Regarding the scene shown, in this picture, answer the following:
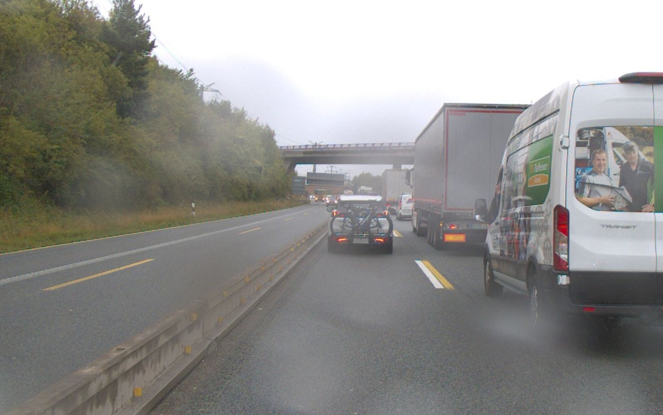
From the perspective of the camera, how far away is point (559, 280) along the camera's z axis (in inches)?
298

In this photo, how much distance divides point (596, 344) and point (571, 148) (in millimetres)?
1850

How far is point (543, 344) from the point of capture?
754 cm

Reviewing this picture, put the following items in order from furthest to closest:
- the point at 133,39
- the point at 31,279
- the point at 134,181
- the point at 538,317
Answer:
1. the point at 133,39
2. the point at 134,181
3. the point at 31,279
4. the point at 538,317

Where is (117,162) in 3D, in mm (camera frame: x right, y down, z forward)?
(-10376, -2107, 38164)

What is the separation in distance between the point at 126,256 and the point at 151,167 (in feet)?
78.9

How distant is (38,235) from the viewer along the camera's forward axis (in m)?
23.6

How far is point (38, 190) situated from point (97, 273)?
17.5 m

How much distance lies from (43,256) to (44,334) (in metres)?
10.9

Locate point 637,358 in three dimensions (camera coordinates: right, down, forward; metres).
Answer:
(2.95, 1.39, 7.23)

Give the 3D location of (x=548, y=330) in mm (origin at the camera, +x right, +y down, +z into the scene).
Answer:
(2140, 1154, 7453)

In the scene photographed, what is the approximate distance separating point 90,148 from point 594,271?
34413 millimetres

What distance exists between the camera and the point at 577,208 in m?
7.40

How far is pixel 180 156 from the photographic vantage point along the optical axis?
5647 cm

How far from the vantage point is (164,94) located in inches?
2574

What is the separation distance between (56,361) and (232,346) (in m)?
1.67

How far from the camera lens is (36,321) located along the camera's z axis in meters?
9.49

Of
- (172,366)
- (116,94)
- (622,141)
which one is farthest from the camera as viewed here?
(116,94)

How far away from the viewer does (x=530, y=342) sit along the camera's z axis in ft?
27.1

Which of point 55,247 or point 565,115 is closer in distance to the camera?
point 565,115

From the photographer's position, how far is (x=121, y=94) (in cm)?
4536

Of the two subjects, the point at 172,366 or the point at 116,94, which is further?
the point at 116,94

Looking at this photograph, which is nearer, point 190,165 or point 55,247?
point 55,247
